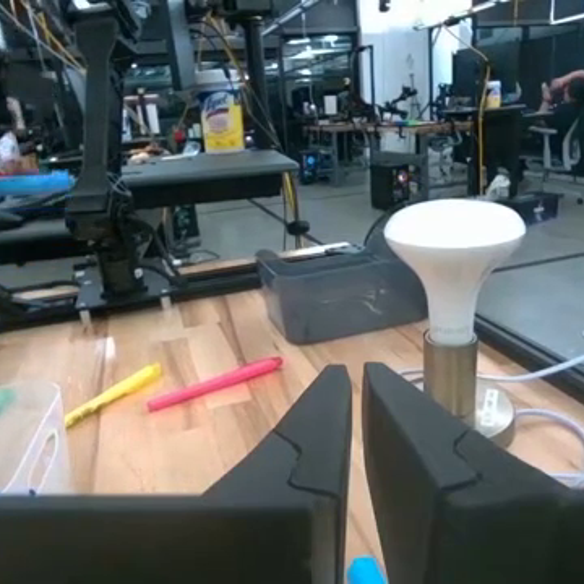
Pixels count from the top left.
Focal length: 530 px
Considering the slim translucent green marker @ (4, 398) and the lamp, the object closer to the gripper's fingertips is the lamp.
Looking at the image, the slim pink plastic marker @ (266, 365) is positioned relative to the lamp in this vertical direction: down.
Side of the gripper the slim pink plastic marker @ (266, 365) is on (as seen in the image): left
